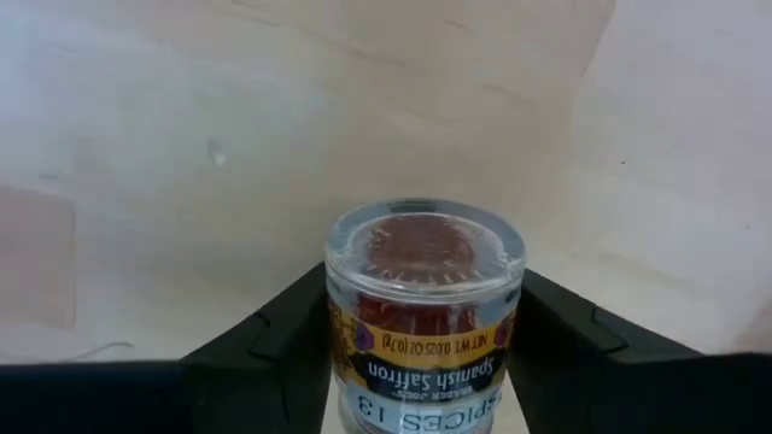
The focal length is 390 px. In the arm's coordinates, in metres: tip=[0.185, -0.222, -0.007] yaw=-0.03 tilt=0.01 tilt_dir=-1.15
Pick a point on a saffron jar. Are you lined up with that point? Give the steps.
Saffron jar: pixel (425, 314)
Spot straight below the gripper: (420, 280)
Offset right in the picture ~ -0.003 m
Offset up in the picture ~ 0.016 m, ignoring height (the point only appears below the landing spot because of the viewpoint)
Picture right, in the arm's axes = (cos(yaw), sin(yaw)) = (cos(-0.03), sin(-0.03)) = (1.000, -0.030)
Picture up, in the arm's axes = (-sin(yaw), cos(yaw)) = (0.030, 1.000)
Move = offset right * picture right + offset up * picture up = -0.003 * (1.000, -0.030) + 0.016 * (0.030, 1.000) = (-0.003, 0.016) m
New position = tip + move = (0.185, -0.222) + (-0.003, 0.016) = (0.182, -0.206) m
Distance to move = sqrt((-0.003)**2 + 0.016**2) = 0.016 m
Lined up (within 0.02 m)? 0.016 < 0.02, so yes
